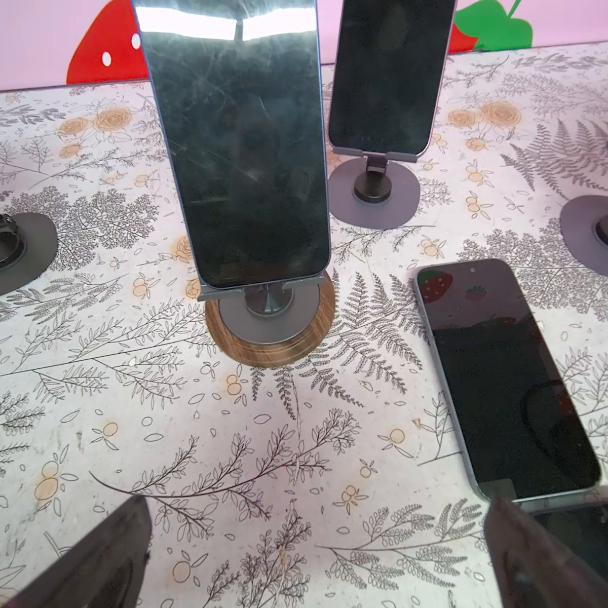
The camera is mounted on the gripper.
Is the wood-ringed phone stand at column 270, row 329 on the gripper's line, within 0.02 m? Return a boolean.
false
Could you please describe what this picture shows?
Several dark-screened smartphones are on a table with a botanical-patterned covering, some held upright on round-based stands and others lying flat, with the gripper's dark fingers visible at the bottom edge.
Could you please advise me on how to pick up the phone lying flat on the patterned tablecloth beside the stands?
Grip it gently by its long side edges, avoiding pressure on the glass screen.
